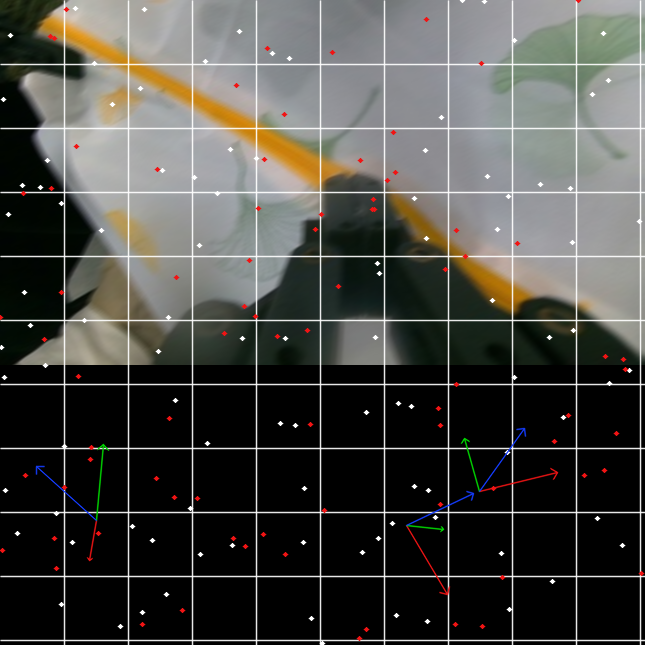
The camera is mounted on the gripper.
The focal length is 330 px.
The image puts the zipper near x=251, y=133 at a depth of seven inches.
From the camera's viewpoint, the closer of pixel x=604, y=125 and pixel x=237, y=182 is pixel x=604, y=125.
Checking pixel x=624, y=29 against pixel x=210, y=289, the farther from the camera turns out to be pixel x=210, y=289.
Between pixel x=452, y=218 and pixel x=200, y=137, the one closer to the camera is pixel x=452, y=218.
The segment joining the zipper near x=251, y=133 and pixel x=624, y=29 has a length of six inches.
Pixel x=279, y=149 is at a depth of six inches.
